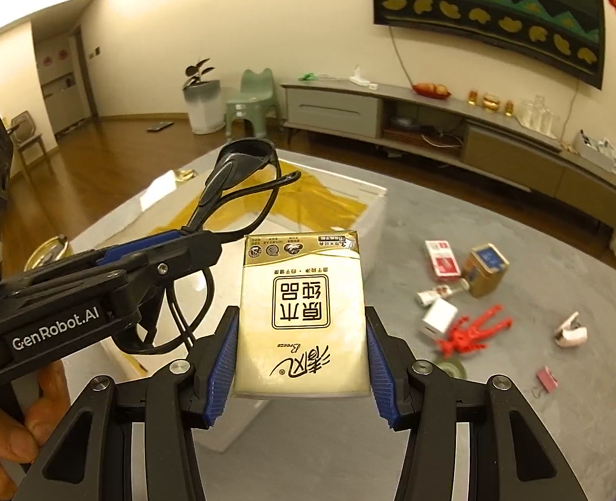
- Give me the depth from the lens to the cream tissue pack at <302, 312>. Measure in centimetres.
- 10 centimetres
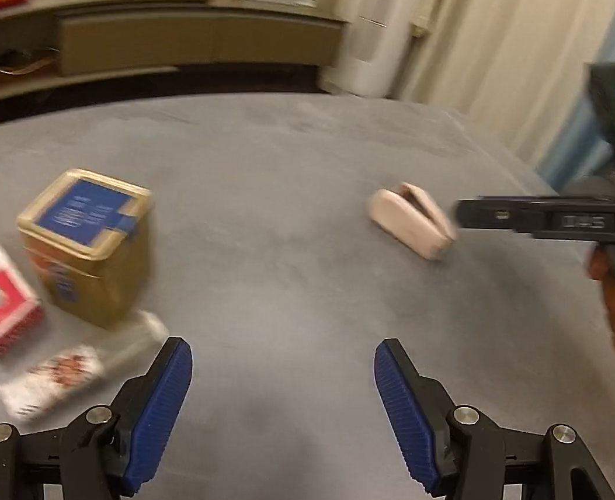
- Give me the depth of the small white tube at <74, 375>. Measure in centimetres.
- 12 centimetres
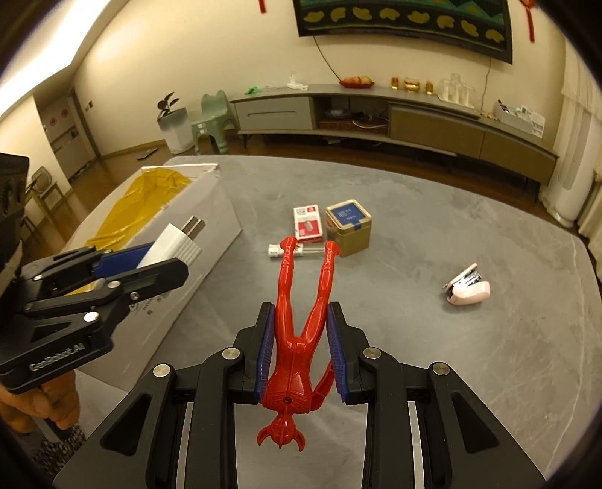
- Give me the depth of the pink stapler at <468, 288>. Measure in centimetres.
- 21 centimetres
